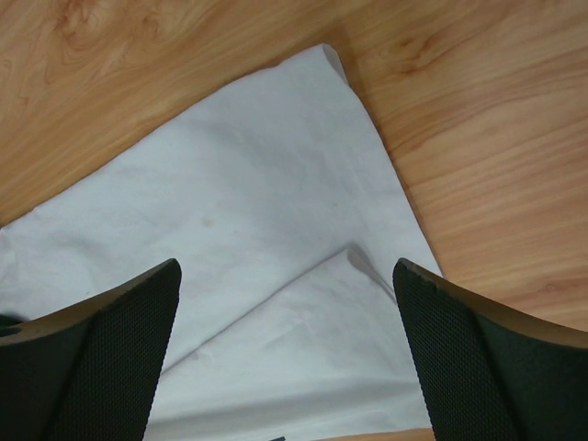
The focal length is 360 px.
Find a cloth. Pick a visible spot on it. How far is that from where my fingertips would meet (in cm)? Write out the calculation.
Where the fingertips would meet: pixel (287, 267), depth ≈ 14.9 cm
Cloth: pixel (260, 183), depth ≈ 25.2 cm
Ahead = object depth − fingertip depth = 25.2 − 14.9 = 10.3 cm
Right of the fingertips ≈ -2.0 cm
Down from the fingertips ≈ -4.5 cm
Total distance = √(ahead² + right² + down²) = √(10.3² + (-2.0)² + (-4.5)²) = 11.4 cm
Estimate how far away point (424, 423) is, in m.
0.301
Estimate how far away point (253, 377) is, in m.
0.336
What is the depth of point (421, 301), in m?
0.119
